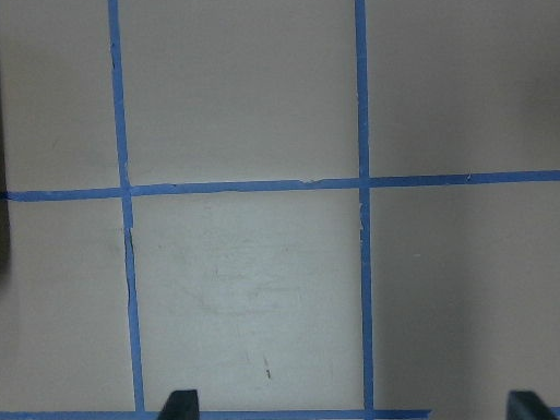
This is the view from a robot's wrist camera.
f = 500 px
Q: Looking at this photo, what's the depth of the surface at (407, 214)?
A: 0.490m
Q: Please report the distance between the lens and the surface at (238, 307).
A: 0.517m
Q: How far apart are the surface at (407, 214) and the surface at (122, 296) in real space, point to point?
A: 0.301m
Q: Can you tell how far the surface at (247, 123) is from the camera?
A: 0.500m
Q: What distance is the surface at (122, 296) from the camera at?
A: 0.529m
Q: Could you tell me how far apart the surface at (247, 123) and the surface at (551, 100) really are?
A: 0.292m
